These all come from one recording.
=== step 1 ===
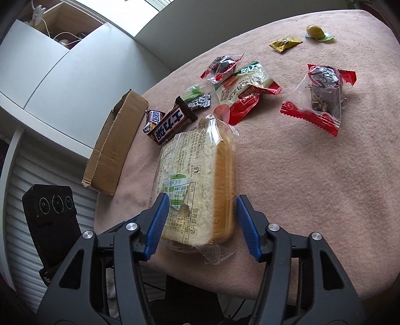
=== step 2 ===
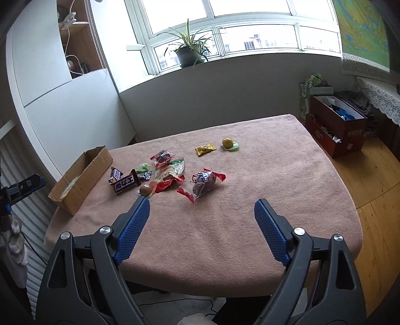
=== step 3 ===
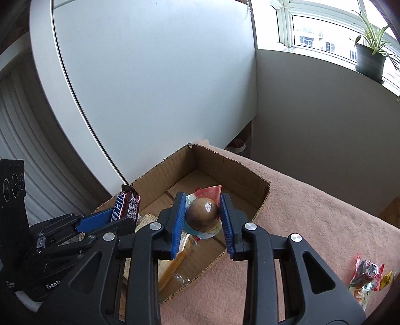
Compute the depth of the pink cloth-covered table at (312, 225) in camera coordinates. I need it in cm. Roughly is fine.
18 centimetres

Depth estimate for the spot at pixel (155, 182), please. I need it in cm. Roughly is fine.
26 centimetres

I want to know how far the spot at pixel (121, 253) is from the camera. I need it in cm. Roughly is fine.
6 centimetres

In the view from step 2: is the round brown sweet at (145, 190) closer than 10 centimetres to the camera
Nope

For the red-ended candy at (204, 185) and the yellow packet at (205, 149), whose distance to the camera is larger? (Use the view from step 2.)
The yellow packet

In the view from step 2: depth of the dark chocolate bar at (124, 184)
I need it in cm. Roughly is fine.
33 centimetres

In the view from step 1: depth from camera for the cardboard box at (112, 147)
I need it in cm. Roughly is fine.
29 centimetres

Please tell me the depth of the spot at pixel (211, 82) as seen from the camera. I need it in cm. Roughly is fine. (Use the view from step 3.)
37 centimetres

